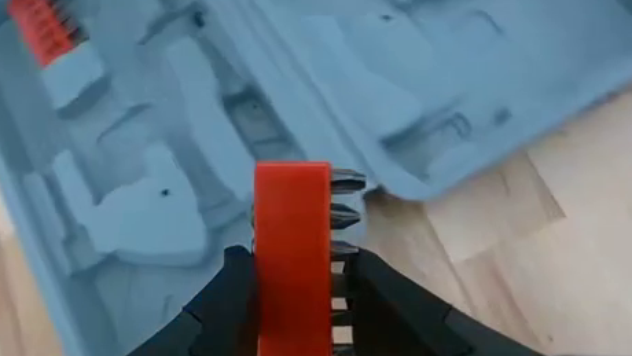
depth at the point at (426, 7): 19 centimetres
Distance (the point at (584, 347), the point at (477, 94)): 10 centimetres
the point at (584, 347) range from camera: 16 centimetres
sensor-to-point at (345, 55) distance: 19 centimetres
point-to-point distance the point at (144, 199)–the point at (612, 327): 18 centimetres
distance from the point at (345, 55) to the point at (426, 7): 4 centimetres
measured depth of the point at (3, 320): 18 centimetres
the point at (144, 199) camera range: 18 centimetres
